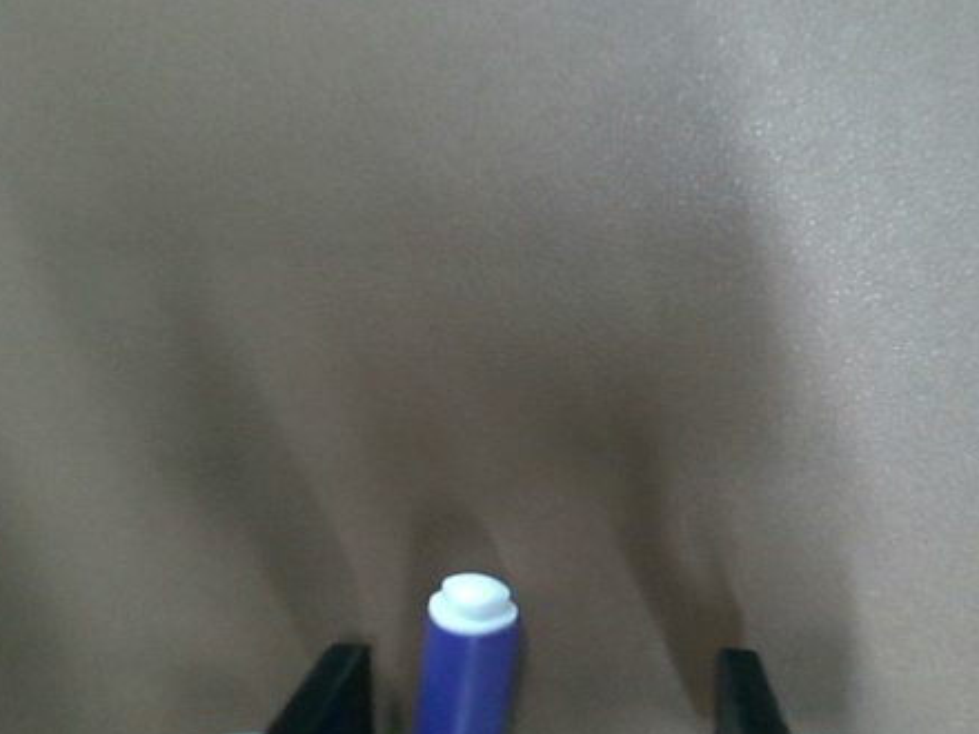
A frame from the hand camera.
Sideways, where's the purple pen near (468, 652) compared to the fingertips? Left: 1.1 centimeters.
